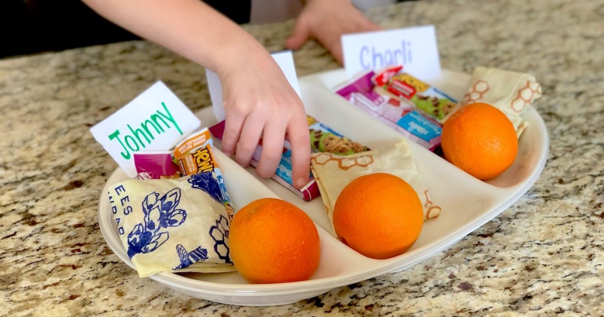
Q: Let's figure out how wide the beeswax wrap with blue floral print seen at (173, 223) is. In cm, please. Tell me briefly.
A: Roughly 10.2 cm.
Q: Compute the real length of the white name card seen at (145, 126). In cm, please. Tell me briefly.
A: Somewhere around 8.8 cm.
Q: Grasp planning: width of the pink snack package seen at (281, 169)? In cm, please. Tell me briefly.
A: Around 3.4 cm, I'd say.
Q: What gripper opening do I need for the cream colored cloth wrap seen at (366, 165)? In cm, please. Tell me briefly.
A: Around 10.1 cm, I'd say.
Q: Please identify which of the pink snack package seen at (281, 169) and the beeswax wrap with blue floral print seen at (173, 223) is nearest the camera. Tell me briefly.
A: I'd say the beeswax wrap with blue floral print.
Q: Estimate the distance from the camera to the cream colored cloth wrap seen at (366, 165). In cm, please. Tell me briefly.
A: 81.6 cm from the camera.
